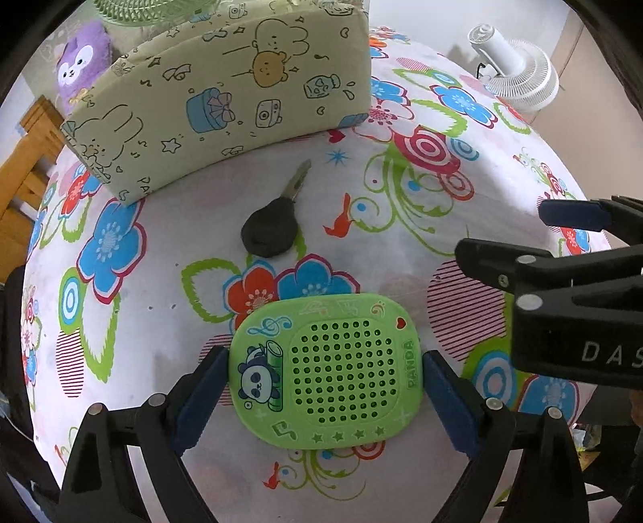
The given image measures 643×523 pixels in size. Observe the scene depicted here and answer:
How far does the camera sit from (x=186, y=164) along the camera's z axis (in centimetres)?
13.8

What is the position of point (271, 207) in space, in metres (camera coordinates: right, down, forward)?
(-0.031, -0.043, 0.137)

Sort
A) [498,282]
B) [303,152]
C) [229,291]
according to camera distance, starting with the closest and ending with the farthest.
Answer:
[498,282]
[229,291]
[303,152]

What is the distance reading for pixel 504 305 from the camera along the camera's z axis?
122mm

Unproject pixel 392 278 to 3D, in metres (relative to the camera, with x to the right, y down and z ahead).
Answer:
(0.036, -0.001, 0.127)

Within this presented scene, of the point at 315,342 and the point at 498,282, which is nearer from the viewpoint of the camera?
the point at 498,282

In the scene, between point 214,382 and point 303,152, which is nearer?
point 214,382

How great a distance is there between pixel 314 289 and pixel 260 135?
11.0 cm

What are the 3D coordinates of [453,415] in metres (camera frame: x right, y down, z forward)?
(0.047, 0.049, 0.071)

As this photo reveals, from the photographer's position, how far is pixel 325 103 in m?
0.133

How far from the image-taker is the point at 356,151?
15.5cm

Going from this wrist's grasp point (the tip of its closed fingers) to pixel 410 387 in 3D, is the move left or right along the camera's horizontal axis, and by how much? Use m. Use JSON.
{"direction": "right", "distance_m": 0.040}

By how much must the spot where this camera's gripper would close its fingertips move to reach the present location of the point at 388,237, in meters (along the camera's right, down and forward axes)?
(0.037, -0.059, 0.004)

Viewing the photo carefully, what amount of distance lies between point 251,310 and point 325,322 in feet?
0.130

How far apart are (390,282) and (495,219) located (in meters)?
0.098

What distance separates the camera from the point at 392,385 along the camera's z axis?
0.101 m

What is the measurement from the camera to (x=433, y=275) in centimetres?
12.7

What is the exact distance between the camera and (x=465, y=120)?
176mm

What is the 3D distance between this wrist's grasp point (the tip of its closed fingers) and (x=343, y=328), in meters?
0.027

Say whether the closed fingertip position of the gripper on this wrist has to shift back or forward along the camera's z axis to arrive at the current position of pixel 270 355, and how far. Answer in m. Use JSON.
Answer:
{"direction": "back", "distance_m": 0.025}

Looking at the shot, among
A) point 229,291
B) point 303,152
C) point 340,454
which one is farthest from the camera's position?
point 303,152

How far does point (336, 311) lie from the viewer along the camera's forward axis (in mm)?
111

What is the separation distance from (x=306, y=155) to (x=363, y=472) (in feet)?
0.636

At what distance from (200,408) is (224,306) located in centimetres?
5.8

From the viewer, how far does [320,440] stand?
9.3 cm

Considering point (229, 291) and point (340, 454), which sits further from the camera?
point (229, 291)

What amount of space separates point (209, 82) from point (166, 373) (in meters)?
0.161
